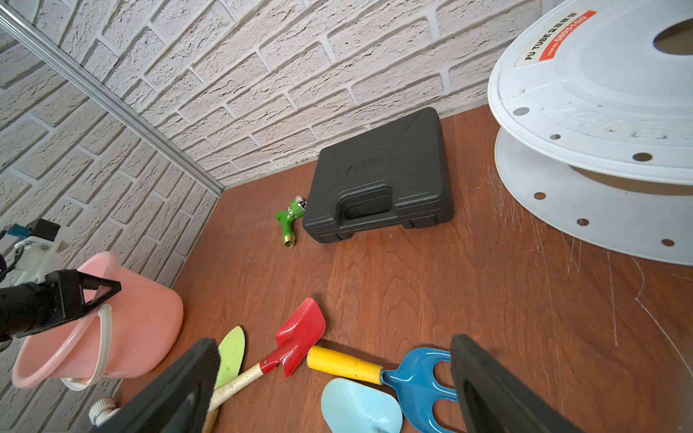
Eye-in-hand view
* **the black case @ (x=381, y=182) sideways distance from gripper:** 6.3 cm right
* **fingers to the black case @ (x=381, y=182) forward along the tool axis:** 27.8 cm
